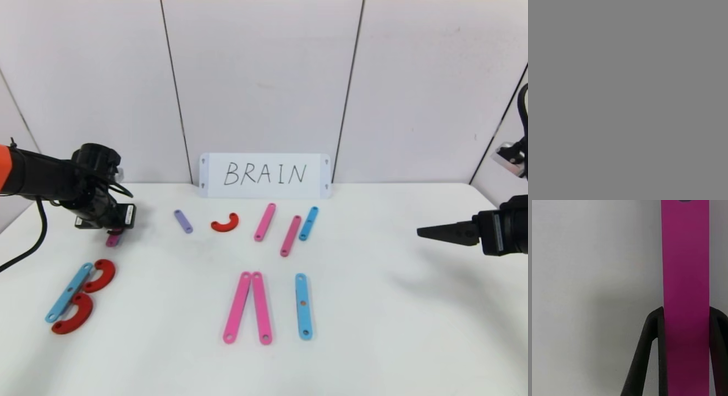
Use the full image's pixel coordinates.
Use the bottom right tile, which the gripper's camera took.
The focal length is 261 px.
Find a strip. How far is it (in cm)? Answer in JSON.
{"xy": [685, 265], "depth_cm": 10.4}
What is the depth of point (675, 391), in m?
0.117
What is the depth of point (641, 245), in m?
0.126
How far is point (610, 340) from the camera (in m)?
0.135
